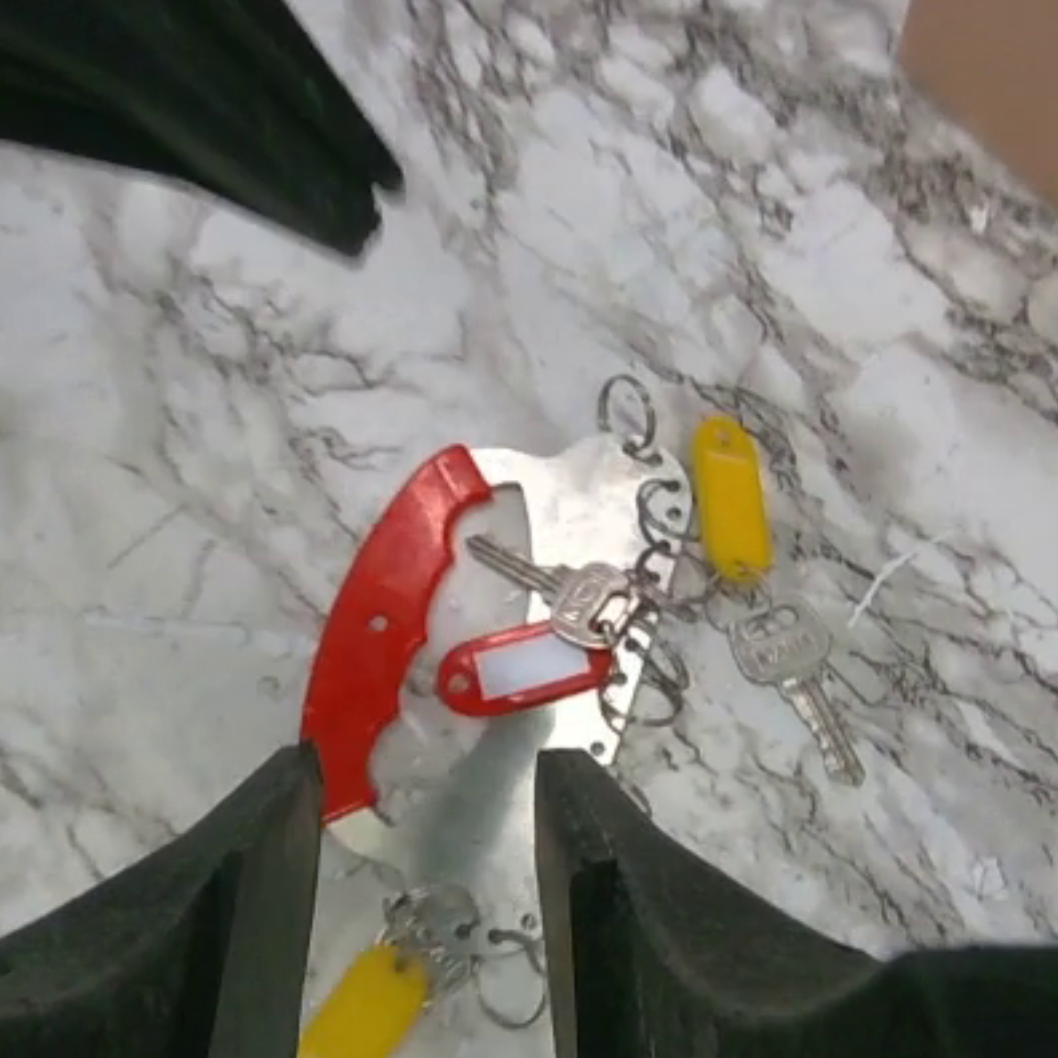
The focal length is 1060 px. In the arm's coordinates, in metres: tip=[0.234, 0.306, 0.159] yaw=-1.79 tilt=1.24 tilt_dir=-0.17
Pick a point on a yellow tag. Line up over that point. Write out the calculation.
Yellow tag: at (372, 1011)
Going straight down, the gripper lands at: (522, 885)
Error right in the picture ~ -0.039 m
Error up in the picture ~ -0.031 m
Picture right, in the arm's axes = (cos(yaw), sin(yaw)) = (cos(-1.79), sin(-1.79)) = (-0.217, -0.976)
Picture up, in the arm's axes = (-sin(yaw), cos(yaw)) = (0.976, -0.217)
Move = error right * picture right + error up * picture up = -0.039 * (-0.217, -0.976) + (-0.031) * (0.976, -0.217) = (-0.022, 0.045) m
Goal = tip + move = (0.234, 0.306) + (-0.022, 0.045) = (0.212, 0.351) m
Length of the move = sqrt((-0.022)**2 + 0.045**2) = 0.050 m
Lined up before the move (within 0.02 m)? 0.050 >= 0.02, so no
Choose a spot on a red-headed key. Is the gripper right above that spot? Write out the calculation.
Red-headed key: at (519, 669)
Going straight down, the gripper lands at: (522, 885)
Error right in the picture ~ 0.001 m
Error up in the picture ~ 0.058 m
Picture right, in the arm's axes = (cos(yaw), sin(yaw)) = (cos(-1.79), sin(-1.79)) = (-0.217, -0.976)
Picture up, in the arm's axes = (-sin(yaw), cos(yaw)) = (0.976, -0.217)
Move = error right * picture right + error up * picture up = 0.001 * (-0.217, -0.976) + 0.058 * (0.976, -0.217) = (0.056, -0.014) m
Goal = tip + move = (0.234, 0.306) + (0.056, -0.014) = (0.290, 0.292) m
Length of the move = sqrt(0.056**2 + (-0.014)**2) = 0.058 m
Lined up (within 0.02 m)? 0.058 >= 0.02, so no
